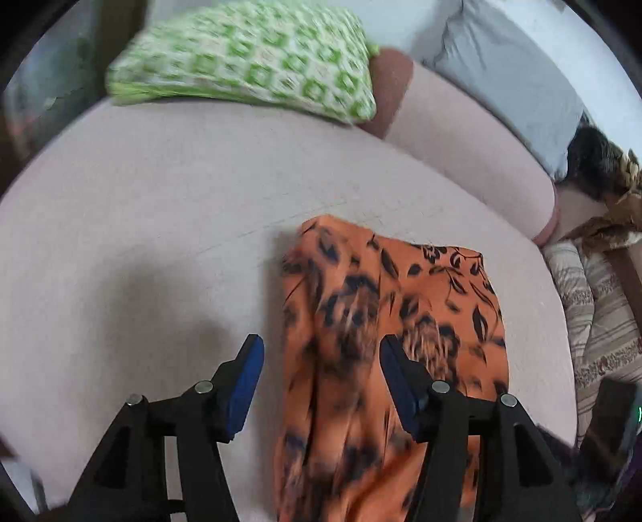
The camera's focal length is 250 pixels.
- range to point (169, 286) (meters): 0.17
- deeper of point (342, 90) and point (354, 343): point (342, 90)
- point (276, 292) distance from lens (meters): 0.20
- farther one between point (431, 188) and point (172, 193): point (431, 188)
